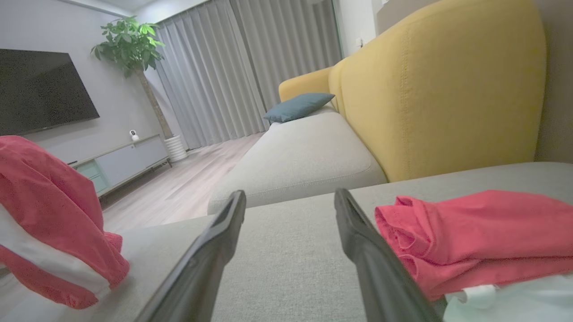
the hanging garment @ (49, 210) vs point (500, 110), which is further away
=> point (500, 110)
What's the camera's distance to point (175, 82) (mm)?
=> 3745 mm
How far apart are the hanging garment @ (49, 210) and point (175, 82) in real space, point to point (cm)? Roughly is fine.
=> 422 cm
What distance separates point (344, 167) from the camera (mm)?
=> 626 mm
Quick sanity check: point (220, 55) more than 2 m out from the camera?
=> yes
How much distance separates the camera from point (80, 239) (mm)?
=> 266 mm
